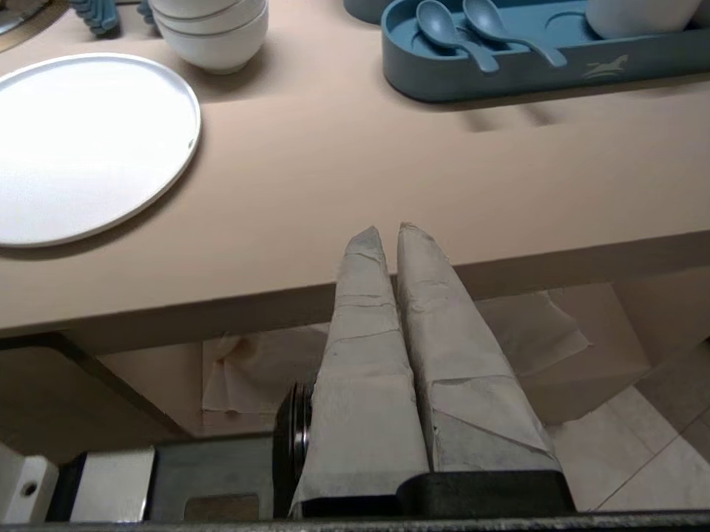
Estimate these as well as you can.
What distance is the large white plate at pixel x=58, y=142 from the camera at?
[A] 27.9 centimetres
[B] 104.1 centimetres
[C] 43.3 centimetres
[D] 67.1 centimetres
C
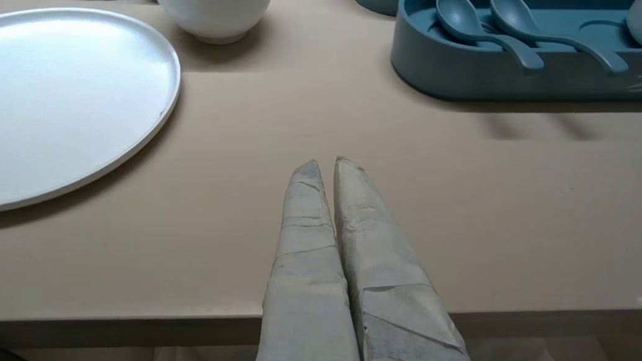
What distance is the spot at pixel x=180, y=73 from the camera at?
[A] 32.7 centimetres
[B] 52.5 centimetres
A
